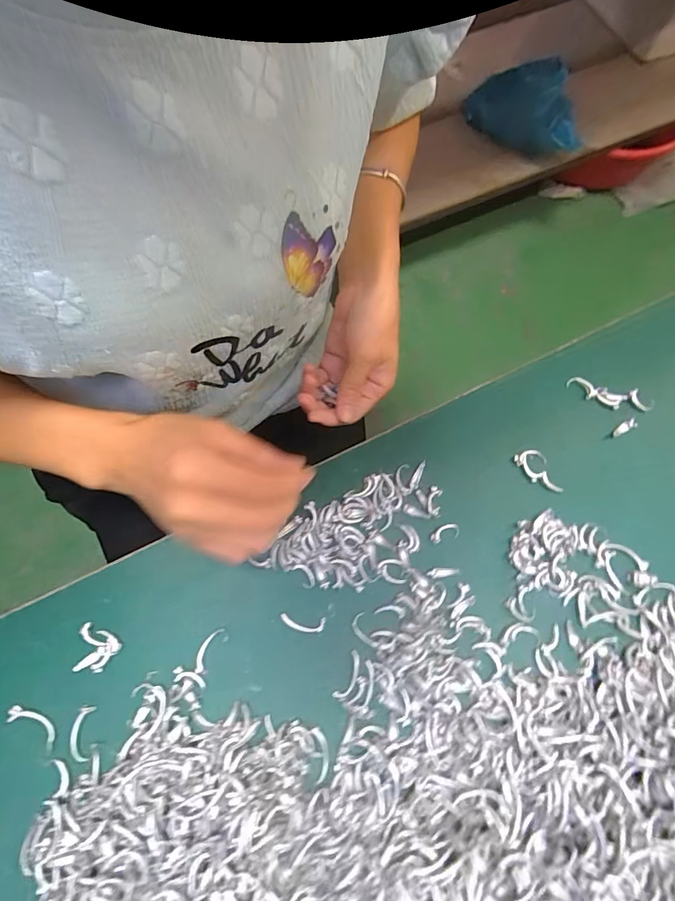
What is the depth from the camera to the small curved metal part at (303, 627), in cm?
29.2
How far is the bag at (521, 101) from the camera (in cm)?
98.9
